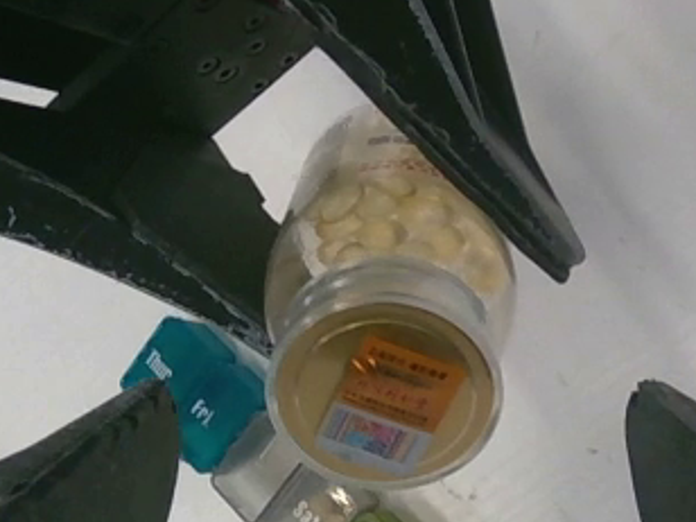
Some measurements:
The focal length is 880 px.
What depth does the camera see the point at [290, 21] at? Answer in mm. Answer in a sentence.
The range from the camera to the point at [290, 21] is 200 mm.
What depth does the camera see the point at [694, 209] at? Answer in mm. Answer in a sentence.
The range from the camera to the point at [694, 209] is 297 mm.
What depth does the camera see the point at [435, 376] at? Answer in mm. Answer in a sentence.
The range from the camera to the point at [435, 376] is 143 mm.
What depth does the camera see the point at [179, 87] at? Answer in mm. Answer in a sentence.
The range from the camera to the point at [179, 87] is 199 mm.
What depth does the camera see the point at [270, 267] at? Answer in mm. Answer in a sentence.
The range from the camera to the point at [270, 267] is 186 mm.
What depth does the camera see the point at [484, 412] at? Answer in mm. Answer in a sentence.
The range from the camera to the point at [484, 412] is 145 mm.
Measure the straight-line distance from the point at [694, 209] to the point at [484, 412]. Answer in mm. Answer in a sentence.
Between the point at [694, 209] and the point at [484, 412], the distance is 185 mm.
